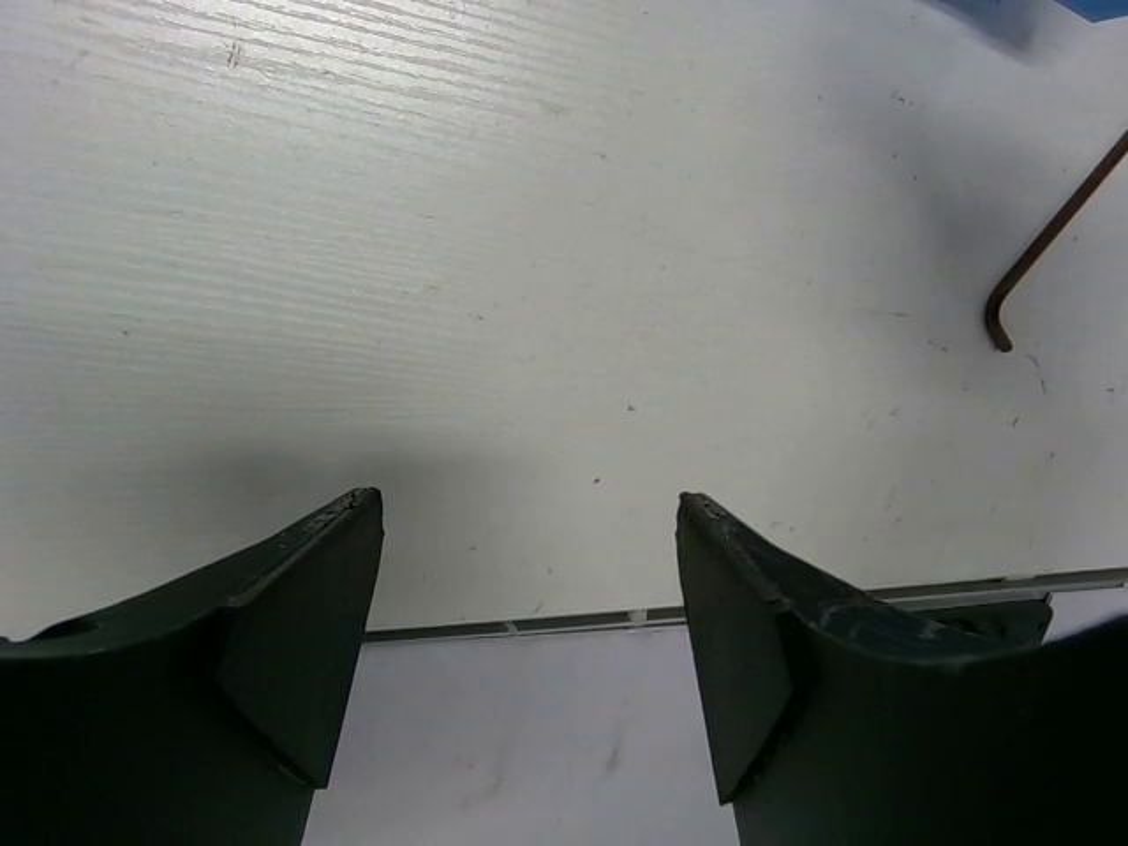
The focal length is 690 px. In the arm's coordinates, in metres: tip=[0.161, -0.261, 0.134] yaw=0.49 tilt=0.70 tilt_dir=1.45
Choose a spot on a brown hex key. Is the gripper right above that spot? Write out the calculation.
Brown hex key: pixel (1086, 189)
Spot straight below the gripper: (395, 381)
Offset right in the picture ~ 0.360 m
Offset up in the picture ~ 0.067 m
Picture right, in the arm's axes = (cos(yaw), sin(yaw)) = (cos(0.49), sin(0.49)) = (0.882, 0.471)
Picture up, in the arm's axes = (-sin(yaw), cos(yaw)) = (-0.471, 0.882)
Move = offset right * picture right + offset up * picture up = 0.360 * (0.882, 0.471) + 0.067 * (-0.471, 0.882) = (0.286, 0.229) m
New position = tip + move = (0.161, -0.261) + (0.286, 0.229) = (0.447, -0.032) m
Distance to move = sqrt(0.286**2 + 0.229**2) = 0.366 m
Lined up (within 0.02 m)? 0.366 >= 0.02, so no
